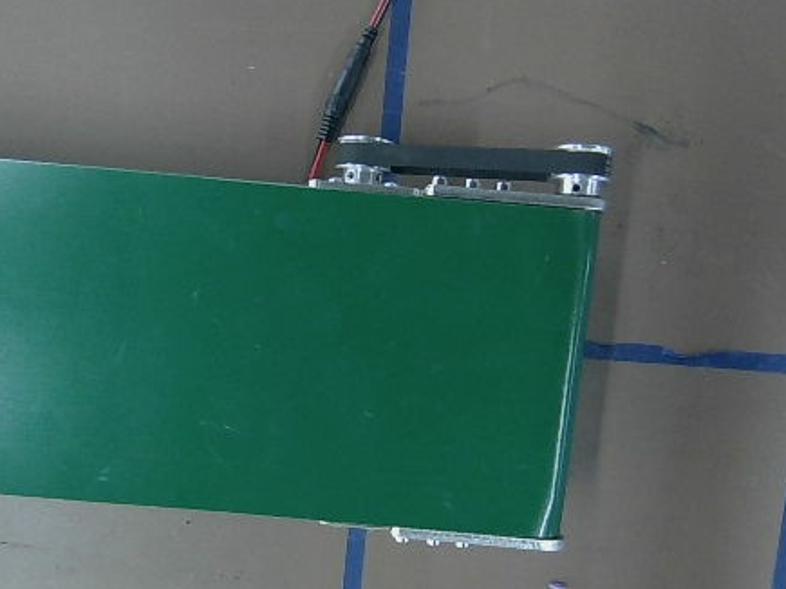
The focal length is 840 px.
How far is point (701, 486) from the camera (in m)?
0.457
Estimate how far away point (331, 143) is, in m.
0.426
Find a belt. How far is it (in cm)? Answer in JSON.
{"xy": [154, 320], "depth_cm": 37.5}
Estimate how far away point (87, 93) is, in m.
0.423
